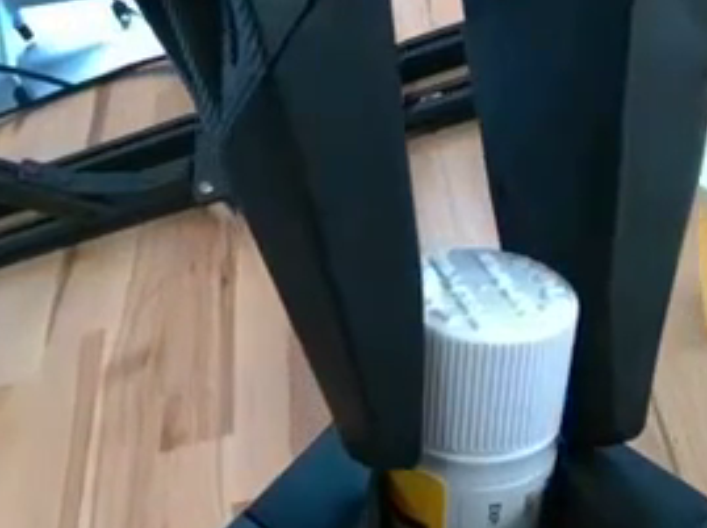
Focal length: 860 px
> Need to know how long the cap at 500,306 is before moving on. Use inches. Number only.
0.8
> will need to grip the cap at 500,306, how wide is it
Use inches. Number only.
0.6
> How far is the cap at 500,306 from where the picture was taken? Use inches. Number only.
3.3
